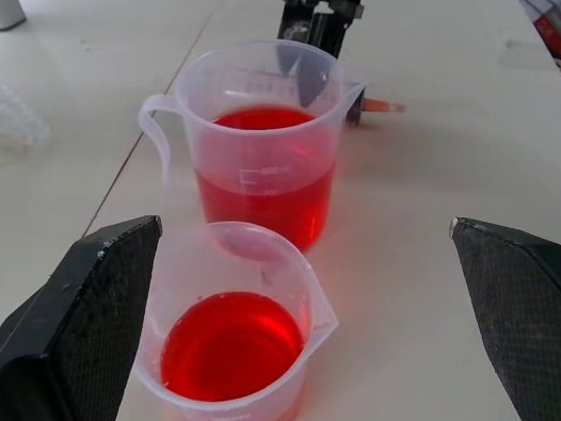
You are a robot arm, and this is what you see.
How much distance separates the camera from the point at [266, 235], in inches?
7.2
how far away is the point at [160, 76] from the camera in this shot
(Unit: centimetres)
41.2
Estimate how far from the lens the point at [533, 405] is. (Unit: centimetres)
7.2
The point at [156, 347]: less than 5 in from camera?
no
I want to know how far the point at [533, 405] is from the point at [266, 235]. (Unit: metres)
0.123
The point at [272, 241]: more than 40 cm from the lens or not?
no
